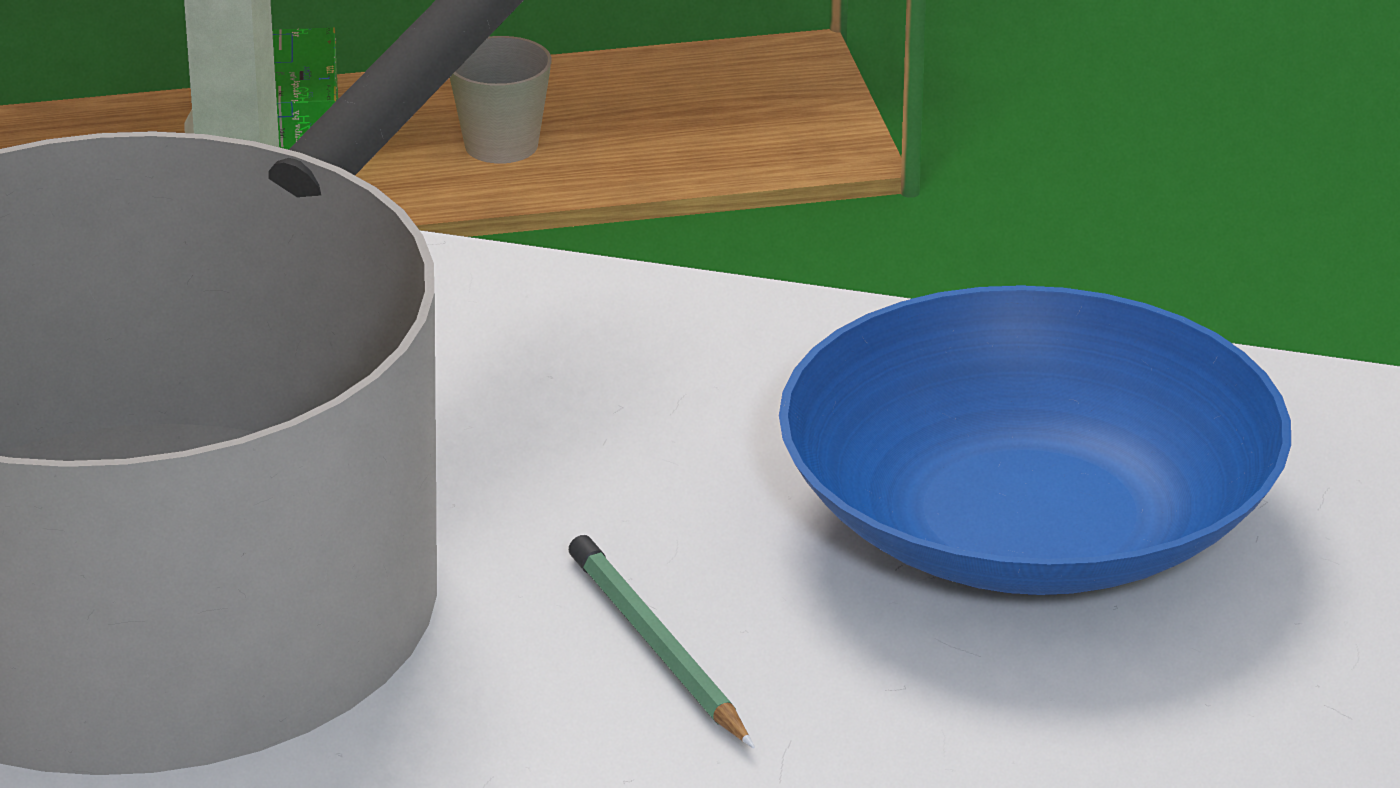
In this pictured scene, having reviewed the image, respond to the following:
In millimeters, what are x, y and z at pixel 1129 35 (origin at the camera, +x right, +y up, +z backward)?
(373, 311, -3646)

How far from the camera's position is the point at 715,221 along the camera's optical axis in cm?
337.5

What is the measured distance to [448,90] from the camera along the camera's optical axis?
352.8cm

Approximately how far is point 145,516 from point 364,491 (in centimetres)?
7.5

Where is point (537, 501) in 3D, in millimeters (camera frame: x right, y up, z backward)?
(-54, -36, -1409)

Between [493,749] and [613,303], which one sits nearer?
[493,749]

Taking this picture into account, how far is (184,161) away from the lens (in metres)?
1.388

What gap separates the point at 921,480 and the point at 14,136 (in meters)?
2.160

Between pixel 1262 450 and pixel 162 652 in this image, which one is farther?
pixel 1262 450

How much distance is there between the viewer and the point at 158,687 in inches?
49.85

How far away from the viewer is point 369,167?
11.213 feet

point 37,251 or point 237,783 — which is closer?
point 237,783

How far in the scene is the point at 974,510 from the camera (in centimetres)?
139.7

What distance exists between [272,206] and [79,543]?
0.625 ft

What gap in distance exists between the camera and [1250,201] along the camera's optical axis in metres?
3.403

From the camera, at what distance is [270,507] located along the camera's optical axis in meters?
1.247

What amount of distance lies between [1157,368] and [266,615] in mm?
340

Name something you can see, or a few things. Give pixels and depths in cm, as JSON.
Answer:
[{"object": "pencil", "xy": [657, 636], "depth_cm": 133.0}]
